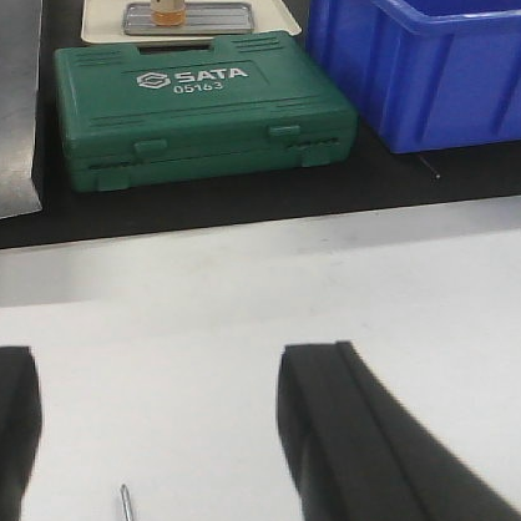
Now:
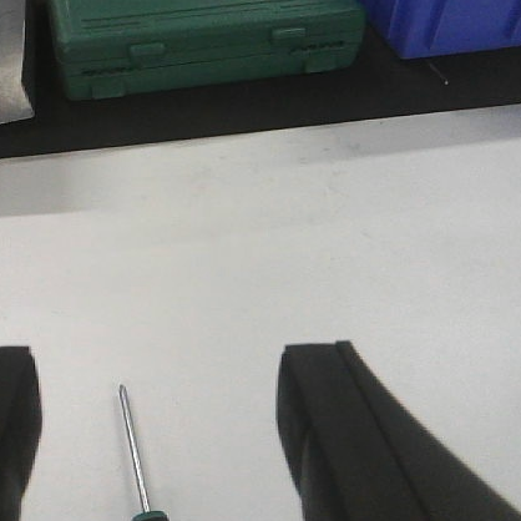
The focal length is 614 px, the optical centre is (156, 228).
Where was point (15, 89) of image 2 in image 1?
[24, 183]
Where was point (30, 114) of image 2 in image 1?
[38, 207]
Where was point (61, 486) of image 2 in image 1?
out of view
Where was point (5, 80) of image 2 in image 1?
[15, 175]
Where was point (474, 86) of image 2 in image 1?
[465, 179]
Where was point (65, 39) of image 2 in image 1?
[73, 136]
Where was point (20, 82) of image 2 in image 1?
[29, 177]
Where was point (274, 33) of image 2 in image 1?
[271, 130]
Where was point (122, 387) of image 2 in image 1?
[124, 486]
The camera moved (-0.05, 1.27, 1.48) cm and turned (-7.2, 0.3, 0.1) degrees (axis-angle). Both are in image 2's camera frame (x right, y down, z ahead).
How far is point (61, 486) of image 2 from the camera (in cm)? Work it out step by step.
Match in image 1: out of view, so can't triangulate
Estimated depth ≈ 42.9 cm
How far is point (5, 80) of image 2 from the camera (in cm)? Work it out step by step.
Match in image 1: (15, 175)
Lens distortion: small
Without the rotation = (15, 175) rotated by (7.2, -0.3, -0.1) degrees = (9, 96)
Shift in y = 96 - 80 = 16 px
Pixels from centre = 96 - 228 = -132 px
Depth = (focal length · move down - pixels from centre · move ahead) / shift = (614 · 1.27 - (-132) · 1.48) / 16 = (779.78 - (-195.36)) / 16 = 975.14 / 16 = 60.9 cm
